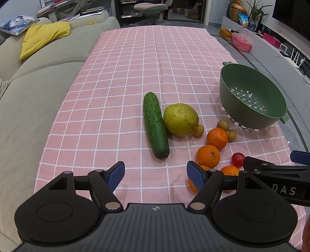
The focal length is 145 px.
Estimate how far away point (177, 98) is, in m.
0.36
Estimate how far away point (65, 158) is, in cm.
26.2
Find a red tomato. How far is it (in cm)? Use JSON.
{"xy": [238, 160], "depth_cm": 24.0}
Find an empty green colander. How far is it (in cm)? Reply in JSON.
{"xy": [271, 85], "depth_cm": 30.0}
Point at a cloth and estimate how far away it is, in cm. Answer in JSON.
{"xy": [145, 58], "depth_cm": 47.7}
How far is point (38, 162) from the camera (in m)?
0.25
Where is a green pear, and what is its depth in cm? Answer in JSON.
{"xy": [181, 119], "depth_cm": 24.6}
